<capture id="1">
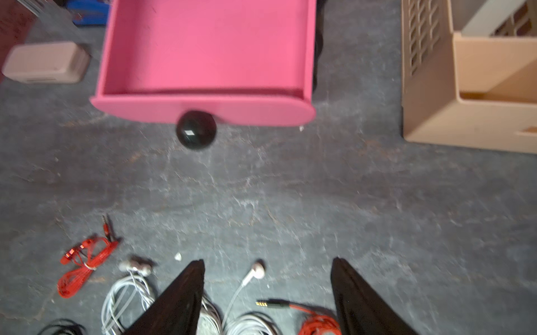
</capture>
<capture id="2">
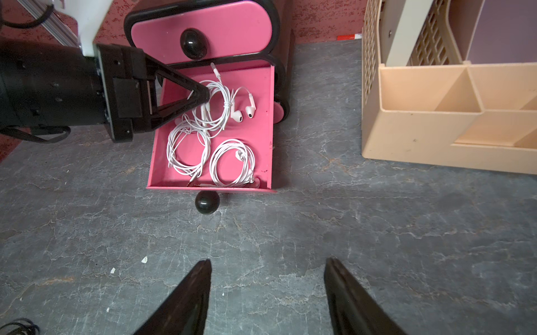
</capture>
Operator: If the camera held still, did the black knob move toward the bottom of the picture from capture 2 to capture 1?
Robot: yes
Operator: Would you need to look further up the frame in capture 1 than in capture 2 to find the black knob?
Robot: no
